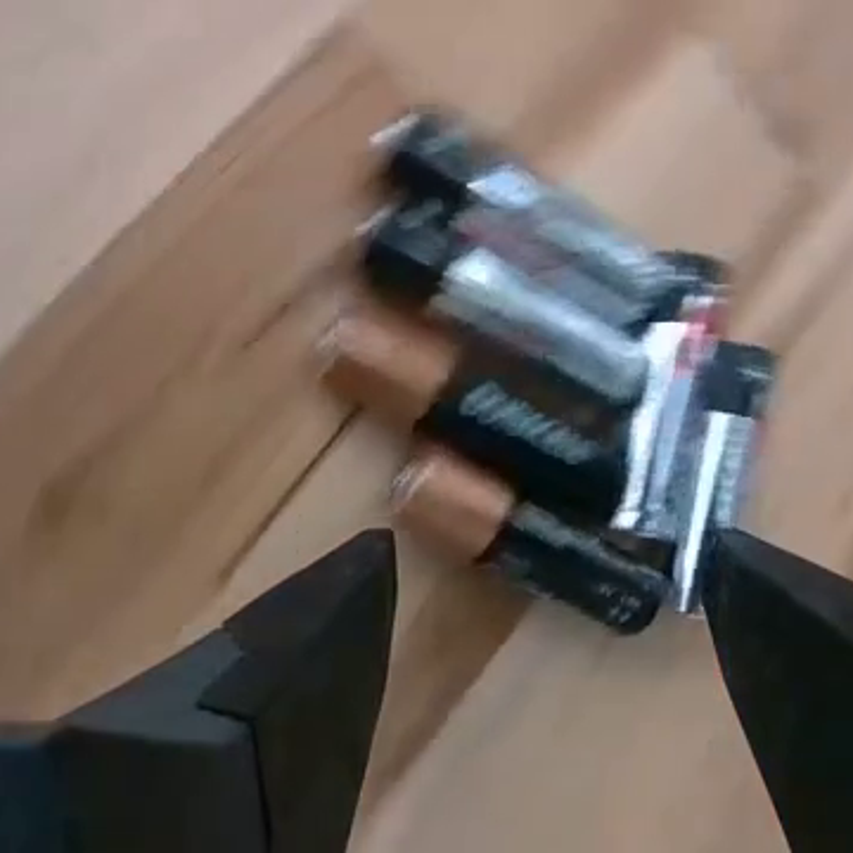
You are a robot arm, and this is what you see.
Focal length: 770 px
how far from the black-and-copper Duracell battery @ (456, 505) are the gripper tips right now
Use millimetres. Answer: approx 20 mm
